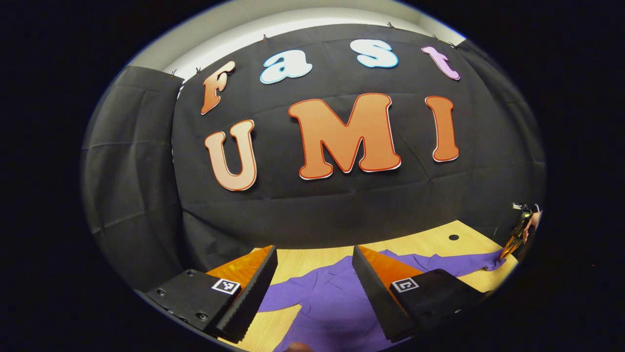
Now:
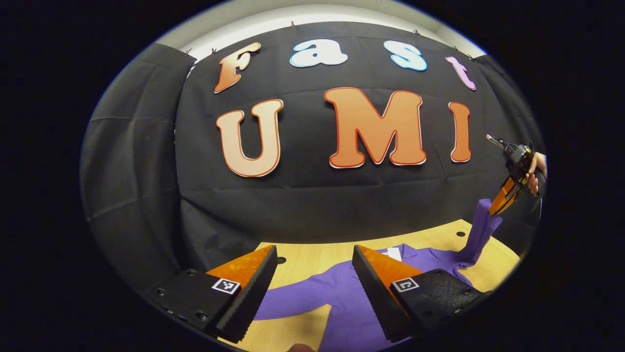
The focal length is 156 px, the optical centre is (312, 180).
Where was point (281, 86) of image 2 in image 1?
[253, 105]
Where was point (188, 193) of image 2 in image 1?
[188, 206]
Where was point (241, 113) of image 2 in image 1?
[222, 134]
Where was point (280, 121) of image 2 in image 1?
[254, 139]
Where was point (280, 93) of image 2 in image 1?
[252, 112]
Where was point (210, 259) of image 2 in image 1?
[210, 263]
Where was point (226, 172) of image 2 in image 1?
[217, 187]
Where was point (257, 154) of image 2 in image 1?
[238, 170]
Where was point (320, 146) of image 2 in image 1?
[289, 160]
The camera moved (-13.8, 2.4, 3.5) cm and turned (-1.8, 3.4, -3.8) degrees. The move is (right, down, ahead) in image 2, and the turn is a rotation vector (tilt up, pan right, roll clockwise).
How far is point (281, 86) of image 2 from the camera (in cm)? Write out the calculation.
Same point in image 1: (253, 105)
Lens distortion: too large to triangulate
Depth ≈ 50.1 cm
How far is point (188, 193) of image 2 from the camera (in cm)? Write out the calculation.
Same point in image 1: (188, 206)
Lens distortion: too large to triangulate
Depth ≈ 64.2 cm
